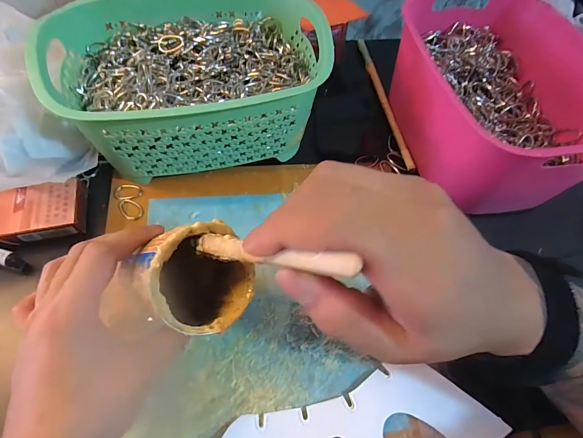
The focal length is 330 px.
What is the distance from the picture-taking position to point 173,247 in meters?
0.190

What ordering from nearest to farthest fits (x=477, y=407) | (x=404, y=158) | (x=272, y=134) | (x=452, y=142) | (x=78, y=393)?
(x=78, y=393)
(x=477, y=407)
(x=452, y=142)
(x=272, y=134)
(x=404, y=158)

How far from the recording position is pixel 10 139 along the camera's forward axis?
0.293m

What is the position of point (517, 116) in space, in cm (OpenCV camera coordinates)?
(29.1, -13.2, 42.8)

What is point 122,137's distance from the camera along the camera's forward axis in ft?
0.995

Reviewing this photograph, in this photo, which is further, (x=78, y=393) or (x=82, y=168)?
(x=82, y=168)

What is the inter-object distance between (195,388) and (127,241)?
0.145 meters

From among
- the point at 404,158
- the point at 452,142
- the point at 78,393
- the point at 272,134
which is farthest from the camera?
the point at 404,158

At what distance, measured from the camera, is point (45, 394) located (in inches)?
6.92

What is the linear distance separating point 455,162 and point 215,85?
0.264 m

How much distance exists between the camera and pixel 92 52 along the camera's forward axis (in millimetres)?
374

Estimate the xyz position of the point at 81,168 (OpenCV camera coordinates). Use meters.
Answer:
(-0.226, -0.055, 0.356)

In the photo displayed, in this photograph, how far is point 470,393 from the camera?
27.4 cm

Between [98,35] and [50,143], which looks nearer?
[50,143]

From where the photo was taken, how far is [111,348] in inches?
7.86

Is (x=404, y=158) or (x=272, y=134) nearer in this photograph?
(x=272, y=134)

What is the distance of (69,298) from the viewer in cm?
18.9

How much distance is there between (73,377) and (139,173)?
0.225 meters

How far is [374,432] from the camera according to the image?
0.265 metres

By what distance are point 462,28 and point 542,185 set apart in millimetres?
250

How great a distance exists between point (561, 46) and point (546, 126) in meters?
0.098

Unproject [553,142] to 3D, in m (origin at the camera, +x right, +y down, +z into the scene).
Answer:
(0.324, -0.095, 0.411)

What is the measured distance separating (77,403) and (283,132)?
283mm
